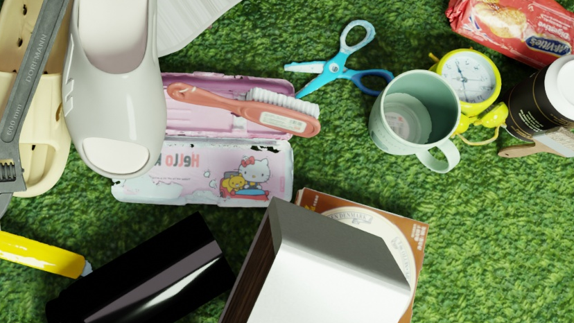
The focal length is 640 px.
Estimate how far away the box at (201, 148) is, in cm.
72.0
